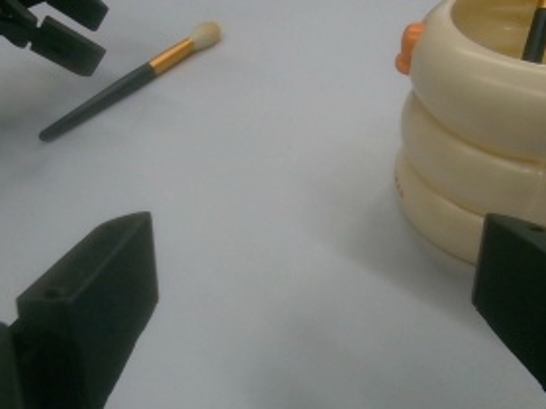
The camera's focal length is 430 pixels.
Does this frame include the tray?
nope

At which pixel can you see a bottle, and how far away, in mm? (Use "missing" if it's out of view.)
missing

Locate the cup and estimate the distance from the camera (mm). (Use "missing" if it's out of view.)
(535, 118), 137 mm

